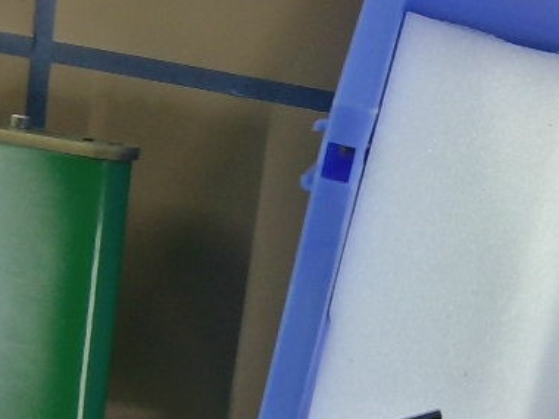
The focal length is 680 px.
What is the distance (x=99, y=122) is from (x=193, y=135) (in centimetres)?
4.6

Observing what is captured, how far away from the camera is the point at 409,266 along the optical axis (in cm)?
29.9

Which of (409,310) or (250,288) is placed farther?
(250,288)

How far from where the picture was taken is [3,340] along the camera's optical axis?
28.5 centimetres

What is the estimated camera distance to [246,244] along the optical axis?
33.8cm

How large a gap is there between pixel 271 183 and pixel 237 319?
0.233 feet

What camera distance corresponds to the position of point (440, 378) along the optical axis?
1.001 feet

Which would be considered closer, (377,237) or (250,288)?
(377,237)

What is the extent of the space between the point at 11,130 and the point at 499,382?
232 mm

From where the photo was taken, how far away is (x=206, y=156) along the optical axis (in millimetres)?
334

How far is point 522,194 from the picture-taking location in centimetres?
28.9

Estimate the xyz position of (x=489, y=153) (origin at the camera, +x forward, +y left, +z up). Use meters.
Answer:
(0.288, -0.090, 0.024)

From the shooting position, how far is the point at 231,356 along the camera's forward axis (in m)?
0.347

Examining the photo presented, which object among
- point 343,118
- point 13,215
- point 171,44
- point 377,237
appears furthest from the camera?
point 171,44

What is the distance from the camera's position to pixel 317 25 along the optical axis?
31.9 centimetres

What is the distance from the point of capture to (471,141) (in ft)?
0.947

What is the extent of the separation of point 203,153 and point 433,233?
11.6cm

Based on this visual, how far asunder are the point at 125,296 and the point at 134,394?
0.052 m

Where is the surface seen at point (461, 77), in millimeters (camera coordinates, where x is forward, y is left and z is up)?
(285, -76, 56)

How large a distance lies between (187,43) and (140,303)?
13.0 cm

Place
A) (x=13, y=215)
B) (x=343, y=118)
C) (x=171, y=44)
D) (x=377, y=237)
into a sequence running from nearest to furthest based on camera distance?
(x=343, y=118) < (x=13, y=215) < (x=377, y=237) < (x=171, y=44)

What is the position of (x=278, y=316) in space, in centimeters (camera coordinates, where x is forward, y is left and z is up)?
(34.1, 0.0, -5.4)
